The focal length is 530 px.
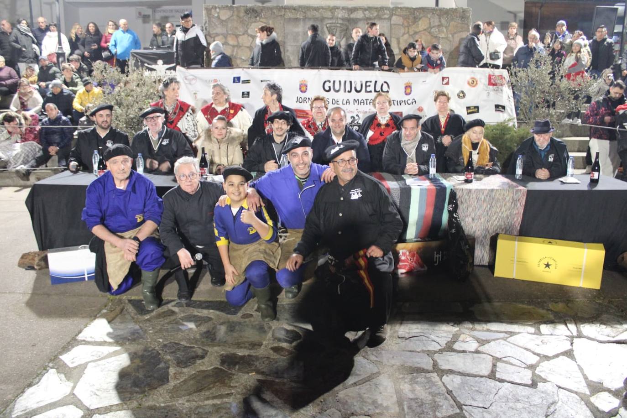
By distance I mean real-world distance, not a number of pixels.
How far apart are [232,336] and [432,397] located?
1.62 meters

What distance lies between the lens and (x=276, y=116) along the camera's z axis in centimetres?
589

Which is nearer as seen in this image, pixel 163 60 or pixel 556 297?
pixel 556 297

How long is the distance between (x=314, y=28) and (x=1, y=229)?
6698 mm

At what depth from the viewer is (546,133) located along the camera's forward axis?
589 centimetres

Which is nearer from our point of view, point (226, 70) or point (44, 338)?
point (44, 338)

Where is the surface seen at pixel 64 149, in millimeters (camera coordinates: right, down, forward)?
(-4680, -1117, 9977)

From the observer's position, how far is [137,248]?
4660mm

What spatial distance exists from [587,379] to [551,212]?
2197 mm

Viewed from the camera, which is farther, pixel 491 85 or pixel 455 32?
pixel 455 32

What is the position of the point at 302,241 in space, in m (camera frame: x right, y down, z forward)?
(-0.10, 0.28, 4.56)

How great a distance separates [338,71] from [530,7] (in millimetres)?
9719

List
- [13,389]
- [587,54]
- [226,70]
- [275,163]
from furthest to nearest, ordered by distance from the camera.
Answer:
[587,54], [226,70], [275,163], [13,389]

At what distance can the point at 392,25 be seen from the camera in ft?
41.1

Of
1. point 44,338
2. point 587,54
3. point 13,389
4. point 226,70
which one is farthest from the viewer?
point 587,54

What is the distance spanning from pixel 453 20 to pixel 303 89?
514 centimetres

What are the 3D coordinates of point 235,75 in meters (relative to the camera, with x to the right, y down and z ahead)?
(-1.38, -2.38, 9.46)

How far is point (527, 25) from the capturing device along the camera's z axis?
16219mm

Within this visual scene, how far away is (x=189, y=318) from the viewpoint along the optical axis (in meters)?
4.50

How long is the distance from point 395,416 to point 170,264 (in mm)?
2857

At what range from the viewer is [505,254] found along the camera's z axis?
5.21 metres

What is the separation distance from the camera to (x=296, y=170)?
487 centimetres

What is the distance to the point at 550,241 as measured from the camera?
5.18 m
